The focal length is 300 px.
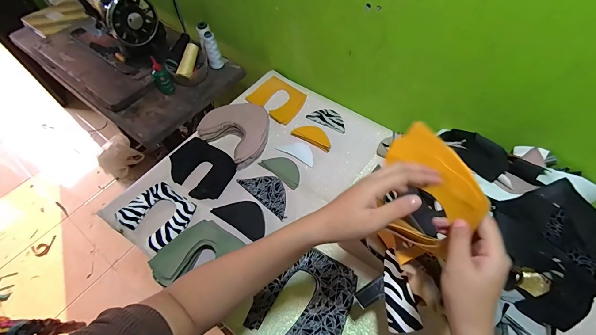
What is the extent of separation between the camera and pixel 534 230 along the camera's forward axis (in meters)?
0.459

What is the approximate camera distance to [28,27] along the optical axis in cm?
110.1

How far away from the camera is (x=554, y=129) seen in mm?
544

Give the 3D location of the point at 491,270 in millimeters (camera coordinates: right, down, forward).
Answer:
(179, 95, 280)

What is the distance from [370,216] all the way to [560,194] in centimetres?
38.9

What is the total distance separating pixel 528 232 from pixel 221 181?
0.600 meters

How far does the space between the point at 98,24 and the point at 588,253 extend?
1393 mm

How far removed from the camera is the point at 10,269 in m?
1.347

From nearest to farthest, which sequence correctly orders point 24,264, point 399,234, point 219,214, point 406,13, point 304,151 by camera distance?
point 399,234 → point 406,13 → point 219,214 → point 304,151 → point 24,264

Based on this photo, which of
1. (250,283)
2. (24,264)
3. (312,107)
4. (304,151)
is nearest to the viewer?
(250,283)

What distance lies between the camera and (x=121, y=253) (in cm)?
137.7

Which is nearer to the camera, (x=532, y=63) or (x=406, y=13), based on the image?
(x=532, y=63)

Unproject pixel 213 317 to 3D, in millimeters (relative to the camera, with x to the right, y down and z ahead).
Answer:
(-97, 171, 347)

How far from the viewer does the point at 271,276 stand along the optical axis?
350mm

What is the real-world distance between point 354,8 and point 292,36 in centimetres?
20.9

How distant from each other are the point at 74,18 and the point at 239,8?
74.9 cm

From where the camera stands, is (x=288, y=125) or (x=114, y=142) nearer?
(x=288, y=125)

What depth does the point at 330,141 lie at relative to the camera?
779 millimetres

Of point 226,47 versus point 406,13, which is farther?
point 226,47

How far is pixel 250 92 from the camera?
883mm

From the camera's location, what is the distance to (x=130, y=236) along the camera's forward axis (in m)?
0.682

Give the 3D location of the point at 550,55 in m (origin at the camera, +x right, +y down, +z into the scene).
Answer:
(0.393, -0.175, 0.472)

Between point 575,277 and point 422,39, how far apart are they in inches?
17.67
